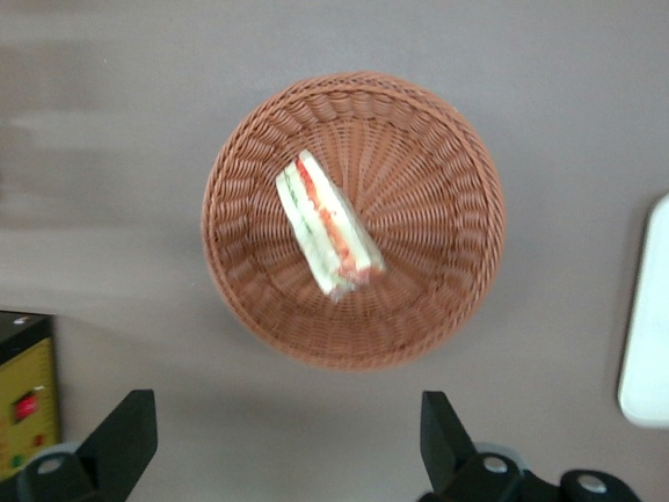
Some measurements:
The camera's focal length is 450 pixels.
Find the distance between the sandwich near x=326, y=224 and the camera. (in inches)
Roughly 15.5 in.

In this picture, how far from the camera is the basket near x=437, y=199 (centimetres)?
The camera is 46.7 cm from the basket near x=437, y=199.

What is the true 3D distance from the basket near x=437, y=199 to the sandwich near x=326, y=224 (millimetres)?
About 138 mm.

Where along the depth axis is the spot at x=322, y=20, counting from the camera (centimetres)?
44.8 cm, roughly.

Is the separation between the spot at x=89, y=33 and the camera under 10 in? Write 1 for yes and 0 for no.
0

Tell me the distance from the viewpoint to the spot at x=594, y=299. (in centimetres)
50.1 cm from the camera.

